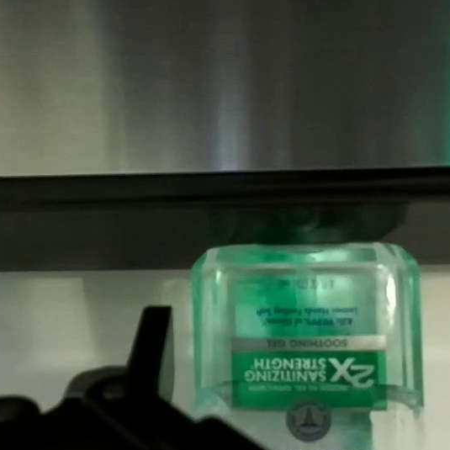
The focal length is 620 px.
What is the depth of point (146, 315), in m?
0.15
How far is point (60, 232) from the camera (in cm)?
19.8
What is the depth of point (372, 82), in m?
0.19
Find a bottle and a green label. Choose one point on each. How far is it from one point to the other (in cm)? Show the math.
Bottle: pixel (307, 311), depth: about 18.6 cm
Green label: pixel (325, 370), depth: about 18.1 cm
Gap across the image: about 1.7 cm
Depth gap = 18.6 - 18.1 = 0.5 cm
Total distance = sqrt(gap across the image^2 + depth gap^2) = sqrt(1.7^2 + 0.5^2) = 1.8 cm
